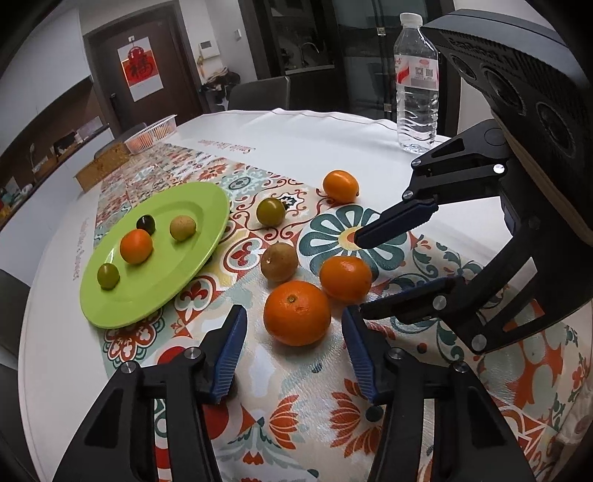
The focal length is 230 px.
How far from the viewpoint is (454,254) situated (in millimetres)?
158

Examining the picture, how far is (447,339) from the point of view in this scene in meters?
0.12

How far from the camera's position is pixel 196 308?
168 millimetres

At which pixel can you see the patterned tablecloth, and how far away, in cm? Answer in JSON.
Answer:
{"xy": [297, 389], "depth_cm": 11.6}

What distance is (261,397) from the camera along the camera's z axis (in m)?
0.12

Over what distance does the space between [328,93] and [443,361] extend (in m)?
2.72

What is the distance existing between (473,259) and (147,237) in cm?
31.9

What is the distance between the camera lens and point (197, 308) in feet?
0.55

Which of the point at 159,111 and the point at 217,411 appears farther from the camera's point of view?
the point at 159,111

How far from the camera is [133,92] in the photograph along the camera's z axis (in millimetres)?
1358

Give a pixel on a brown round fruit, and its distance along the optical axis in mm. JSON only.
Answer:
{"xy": [279, 261], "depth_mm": 158}

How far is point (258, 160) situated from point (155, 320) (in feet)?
0.91

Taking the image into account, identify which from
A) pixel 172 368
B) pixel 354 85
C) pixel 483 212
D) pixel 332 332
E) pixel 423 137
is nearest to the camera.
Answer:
pixel 172 368

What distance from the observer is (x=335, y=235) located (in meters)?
0.20

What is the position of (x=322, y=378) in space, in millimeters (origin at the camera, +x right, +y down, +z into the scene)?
(17, 74, 119)

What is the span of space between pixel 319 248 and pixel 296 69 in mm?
2332

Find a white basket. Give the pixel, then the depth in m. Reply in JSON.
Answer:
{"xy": [152, 134], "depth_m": 0.719}

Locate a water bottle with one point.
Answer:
[417,85]

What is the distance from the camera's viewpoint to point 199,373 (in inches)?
2.73

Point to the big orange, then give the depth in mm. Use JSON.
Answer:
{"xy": [297, 313], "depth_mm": 119}

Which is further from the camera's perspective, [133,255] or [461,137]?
[133,255]

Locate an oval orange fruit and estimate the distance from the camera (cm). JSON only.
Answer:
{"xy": [340, 186], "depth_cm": 21.2}

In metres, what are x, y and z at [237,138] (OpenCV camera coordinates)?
(-0.126, -0.255, 0.458)
